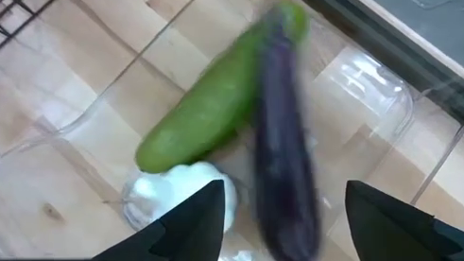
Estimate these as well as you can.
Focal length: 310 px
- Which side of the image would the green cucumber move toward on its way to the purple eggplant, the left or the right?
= right
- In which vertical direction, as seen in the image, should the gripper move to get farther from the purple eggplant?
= up
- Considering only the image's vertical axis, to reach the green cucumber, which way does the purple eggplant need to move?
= up
